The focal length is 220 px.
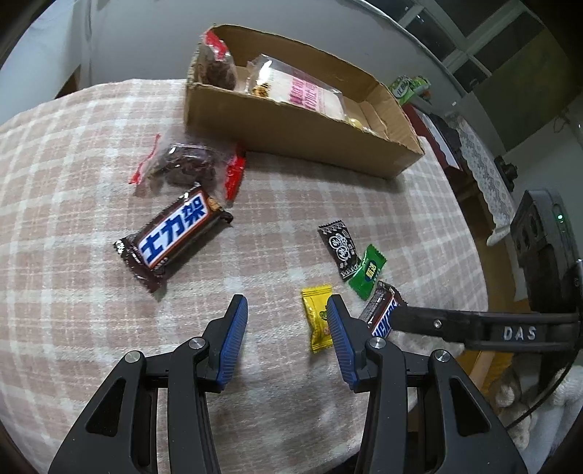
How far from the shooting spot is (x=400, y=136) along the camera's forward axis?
0.244m

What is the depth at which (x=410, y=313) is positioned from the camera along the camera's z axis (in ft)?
0.436

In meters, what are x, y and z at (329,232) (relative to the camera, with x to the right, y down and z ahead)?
(0.035, -0.008, 0.186)

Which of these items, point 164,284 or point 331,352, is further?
point 331,352

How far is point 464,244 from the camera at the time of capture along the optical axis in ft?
1.016

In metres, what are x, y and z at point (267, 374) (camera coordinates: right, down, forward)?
(-0.013, 0.087, 0.130)

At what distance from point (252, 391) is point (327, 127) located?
0.660 ft

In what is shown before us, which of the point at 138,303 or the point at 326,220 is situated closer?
the point at 138,303

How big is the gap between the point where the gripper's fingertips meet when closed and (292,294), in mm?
28

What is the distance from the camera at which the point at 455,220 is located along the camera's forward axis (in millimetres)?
325

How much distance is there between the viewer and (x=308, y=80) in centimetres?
19.1

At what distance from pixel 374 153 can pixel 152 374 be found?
0.241 metres

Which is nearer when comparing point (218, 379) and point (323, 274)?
point (218, 379)

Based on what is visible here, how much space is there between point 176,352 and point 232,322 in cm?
3.1

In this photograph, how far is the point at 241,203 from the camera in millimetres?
168

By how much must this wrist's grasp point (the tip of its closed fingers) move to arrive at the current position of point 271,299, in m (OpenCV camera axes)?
(-0.011, 0.004, 0.021)

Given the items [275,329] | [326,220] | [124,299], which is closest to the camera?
[124,299]

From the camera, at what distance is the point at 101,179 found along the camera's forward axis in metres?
0.124

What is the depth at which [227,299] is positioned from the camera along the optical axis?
13.9 centimetres

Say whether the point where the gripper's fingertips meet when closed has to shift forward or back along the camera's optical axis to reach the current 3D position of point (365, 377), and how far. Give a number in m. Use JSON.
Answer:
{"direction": "back", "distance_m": 0.064}

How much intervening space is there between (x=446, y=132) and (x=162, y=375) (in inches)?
49.76

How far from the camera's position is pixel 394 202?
25.2cm

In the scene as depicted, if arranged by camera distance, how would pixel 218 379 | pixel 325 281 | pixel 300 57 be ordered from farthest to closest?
pixel 300 57, pixel 325 281, pixel 218 379

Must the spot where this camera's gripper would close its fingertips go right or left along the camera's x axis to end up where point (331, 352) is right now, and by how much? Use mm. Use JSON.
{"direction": "right", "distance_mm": 34}

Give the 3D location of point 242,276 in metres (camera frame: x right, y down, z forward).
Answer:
(-0.030, 0.023, 0.150)

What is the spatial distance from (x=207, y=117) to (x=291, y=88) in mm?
93

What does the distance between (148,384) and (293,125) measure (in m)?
0.184
